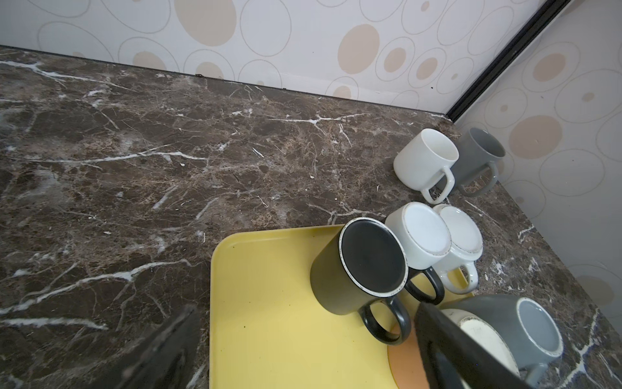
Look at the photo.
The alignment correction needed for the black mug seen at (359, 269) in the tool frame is 52 mm to the right and 68 mm down.
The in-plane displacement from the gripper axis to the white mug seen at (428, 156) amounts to 225 mm to the right and 30 mm down.
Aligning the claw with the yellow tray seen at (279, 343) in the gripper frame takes 30 mm to the left and 159 mm down.
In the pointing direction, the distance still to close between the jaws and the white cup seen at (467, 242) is 175 mm.
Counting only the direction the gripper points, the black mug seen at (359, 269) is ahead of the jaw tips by 97 mm.
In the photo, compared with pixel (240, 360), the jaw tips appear higher.
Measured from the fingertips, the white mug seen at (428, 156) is 393 mm away.
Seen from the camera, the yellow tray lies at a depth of 242 mm.
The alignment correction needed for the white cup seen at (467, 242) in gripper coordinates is 222 mm to the right and 99 mm down.
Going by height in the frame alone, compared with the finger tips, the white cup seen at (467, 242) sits higher.
